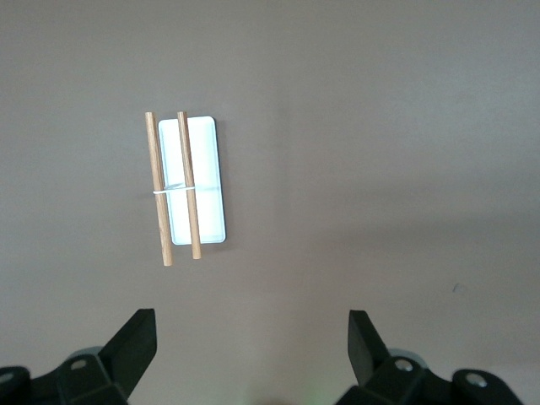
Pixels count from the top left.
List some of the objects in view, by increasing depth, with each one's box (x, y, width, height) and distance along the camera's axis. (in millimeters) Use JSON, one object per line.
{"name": "wooden stick", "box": [145, 112, 28, 154], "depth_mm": 488}
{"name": "wooden stick", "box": [178, 111, 24, 148], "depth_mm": 511}
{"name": "white plastic box", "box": [159, 116, 67, 129], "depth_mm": 615}

